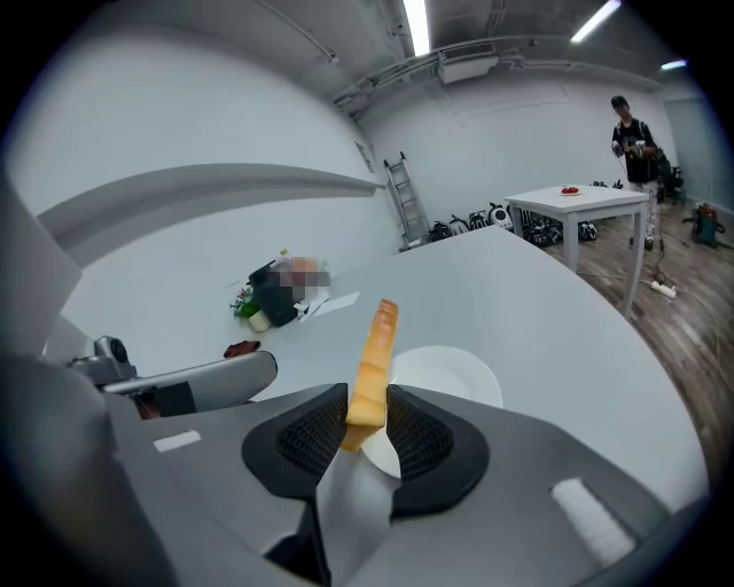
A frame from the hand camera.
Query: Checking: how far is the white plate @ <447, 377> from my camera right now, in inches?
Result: 6.5
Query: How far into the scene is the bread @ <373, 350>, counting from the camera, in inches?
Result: 4.8
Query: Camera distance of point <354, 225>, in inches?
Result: 65.4
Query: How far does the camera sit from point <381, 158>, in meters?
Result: 2.643
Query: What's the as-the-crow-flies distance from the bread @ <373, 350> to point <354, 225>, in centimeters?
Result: 171.5
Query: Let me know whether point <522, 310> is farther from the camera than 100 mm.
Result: Yes.
